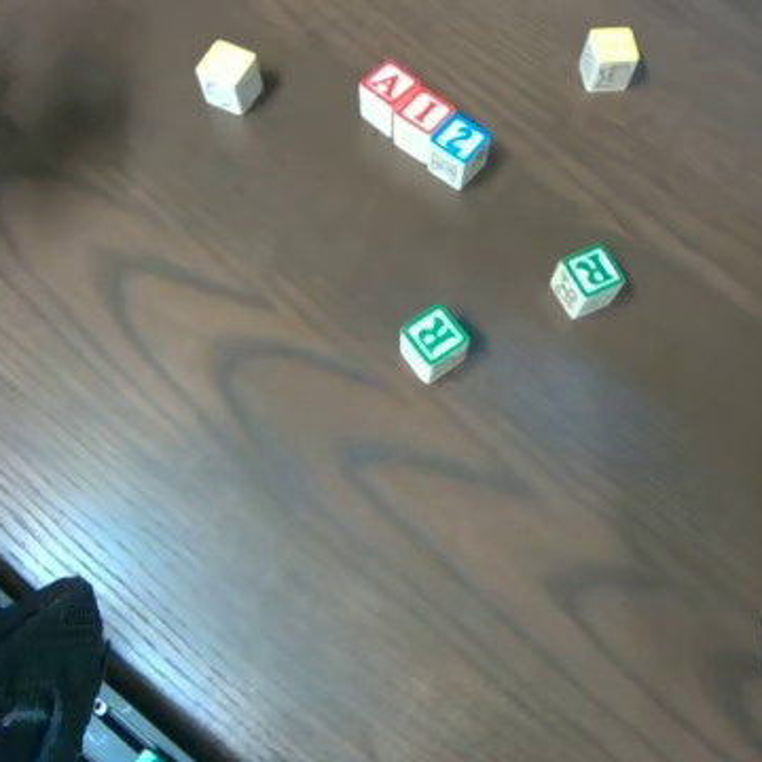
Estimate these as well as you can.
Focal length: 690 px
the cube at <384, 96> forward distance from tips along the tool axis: 41 cm
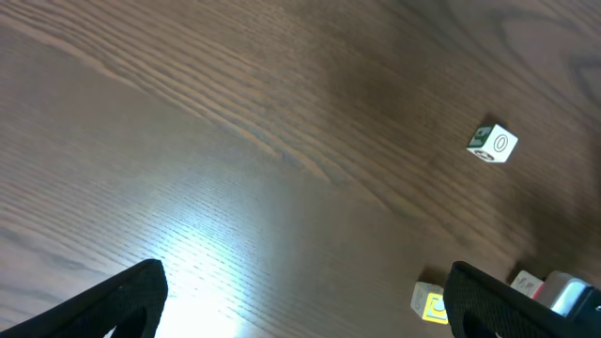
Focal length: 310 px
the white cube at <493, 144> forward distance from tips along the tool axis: 23 cm
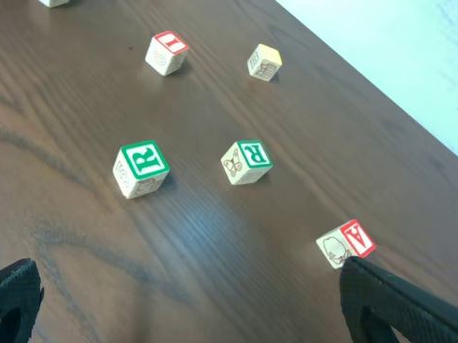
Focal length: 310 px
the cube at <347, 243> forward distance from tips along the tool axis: 14 cm
